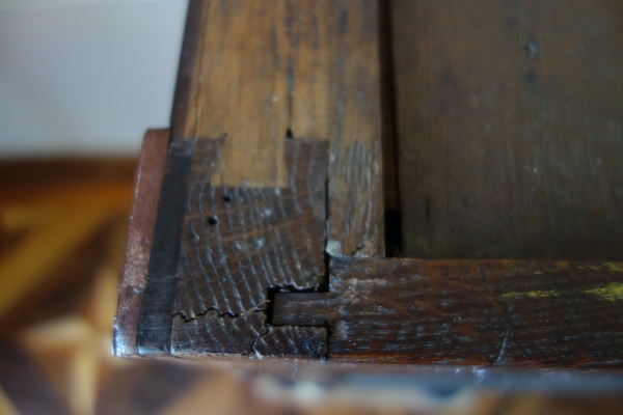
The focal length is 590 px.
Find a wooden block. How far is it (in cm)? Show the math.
Position in the image: (140, 241)
Opposite edges: (122, 355), (157, 131)
Size in pixels = sqrt((157 - 122)^2 + (355 - 131)^2) = 227 px
Physical size ≈ 8.0 cm
Distance from the camera = focal length * physical size / size in pixels = 590 * 8.0 / 227 = 20.8 cm
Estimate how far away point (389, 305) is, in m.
0.194
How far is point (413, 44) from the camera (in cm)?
27.8
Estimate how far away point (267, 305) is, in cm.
19.4
